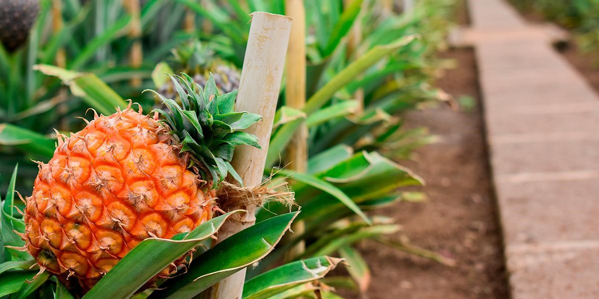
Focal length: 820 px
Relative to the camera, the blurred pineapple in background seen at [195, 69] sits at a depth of 99.2 centimetres.
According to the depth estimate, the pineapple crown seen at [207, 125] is 66.9 centimetres from the camera.
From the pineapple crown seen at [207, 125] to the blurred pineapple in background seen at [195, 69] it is 33.6 centimetres.
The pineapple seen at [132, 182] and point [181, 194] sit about 4.1 centimetres from each other.
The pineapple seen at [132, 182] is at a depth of 65.5 centimetres.
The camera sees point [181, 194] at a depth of 66.6 centimetres.
